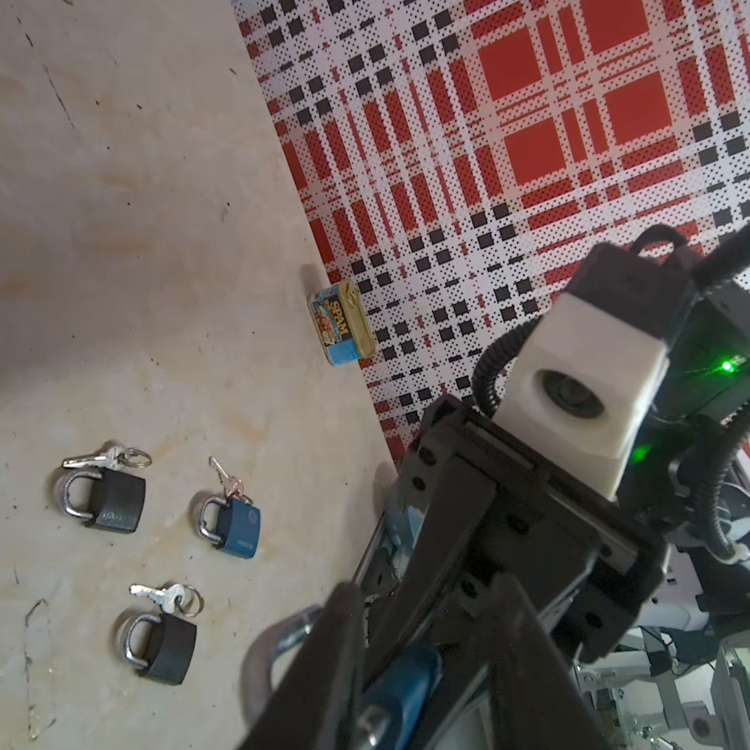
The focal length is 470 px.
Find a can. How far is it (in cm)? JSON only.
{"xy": [337, 306], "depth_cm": 60.8}
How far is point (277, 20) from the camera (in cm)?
69.4
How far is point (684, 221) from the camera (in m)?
0.66
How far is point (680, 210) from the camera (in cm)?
65.3
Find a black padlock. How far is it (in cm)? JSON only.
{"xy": [169, 650], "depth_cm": 29.1}
